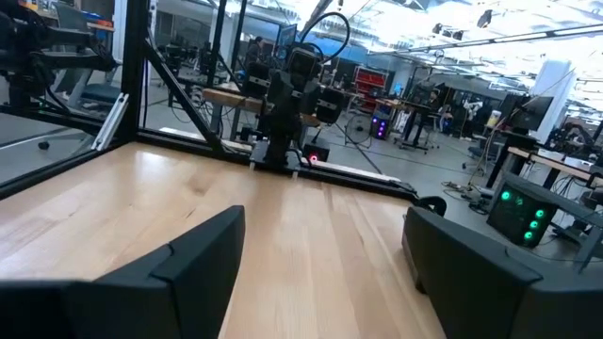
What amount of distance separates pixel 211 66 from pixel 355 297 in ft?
7.30

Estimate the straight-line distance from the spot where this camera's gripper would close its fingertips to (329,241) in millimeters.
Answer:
404

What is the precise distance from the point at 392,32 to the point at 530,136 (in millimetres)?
2822

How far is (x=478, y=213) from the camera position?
148.00 inches

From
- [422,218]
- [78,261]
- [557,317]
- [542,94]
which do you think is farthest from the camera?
[542,94]

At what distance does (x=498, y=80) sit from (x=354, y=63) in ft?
8.53

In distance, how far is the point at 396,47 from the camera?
543.0cm

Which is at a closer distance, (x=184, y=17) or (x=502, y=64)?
(x=184, y=17)

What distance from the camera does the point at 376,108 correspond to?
549.2 cm

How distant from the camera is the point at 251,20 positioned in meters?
4.49

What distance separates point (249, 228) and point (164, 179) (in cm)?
21.4

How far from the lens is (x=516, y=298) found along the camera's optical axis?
2.33 inches

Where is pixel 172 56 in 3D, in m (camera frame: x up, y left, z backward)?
(0.777, 0.869, -2.075)

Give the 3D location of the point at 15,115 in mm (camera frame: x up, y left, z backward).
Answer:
(129, 672, -715)

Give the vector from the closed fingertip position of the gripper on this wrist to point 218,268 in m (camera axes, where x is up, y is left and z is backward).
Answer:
(-0.008, 0.032, 0.029)

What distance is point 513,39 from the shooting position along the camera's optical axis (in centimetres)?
506.8

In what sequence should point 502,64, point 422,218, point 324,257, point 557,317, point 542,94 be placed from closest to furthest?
point 557,317, point 422,218, point 324,257, point 542,94, point 502,64

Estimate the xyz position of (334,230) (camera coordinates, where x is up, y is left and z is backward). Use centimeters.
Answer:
(-10.8, -6.0, -54.4)

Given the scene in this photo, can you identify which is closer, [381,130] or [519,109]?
[519,109]

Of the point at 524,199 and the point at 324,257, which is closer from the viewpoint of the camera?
the point at 324,257

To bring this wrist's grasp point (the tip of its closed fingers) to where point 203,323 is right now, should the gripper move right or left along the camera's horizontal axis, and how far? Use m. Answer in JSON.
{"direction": "left", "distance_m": 0.034}

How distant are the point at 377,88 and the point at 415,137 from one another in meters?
1.14

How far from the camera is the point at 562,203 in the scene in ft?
9.81

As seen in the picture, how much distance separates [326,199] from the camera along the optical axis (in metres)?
0.67

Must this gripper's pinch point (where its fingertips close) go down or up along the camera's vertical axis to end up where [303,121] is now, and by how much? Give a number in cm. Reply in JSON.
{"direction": "up", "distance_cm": 13.8}

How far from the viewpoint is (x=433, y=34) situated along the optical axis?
17.630 feet

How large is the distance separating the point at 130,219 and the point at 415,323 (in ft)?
1.31
